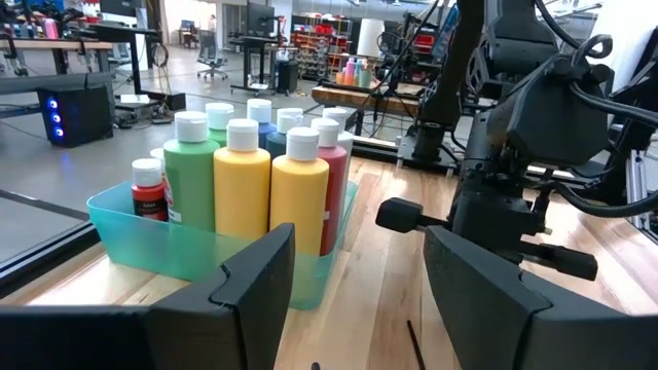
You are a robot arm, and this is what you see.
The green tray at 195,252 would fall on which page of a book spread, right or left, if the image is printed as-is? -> left
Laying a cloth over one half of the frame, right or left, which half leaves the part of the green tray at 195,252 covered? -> left
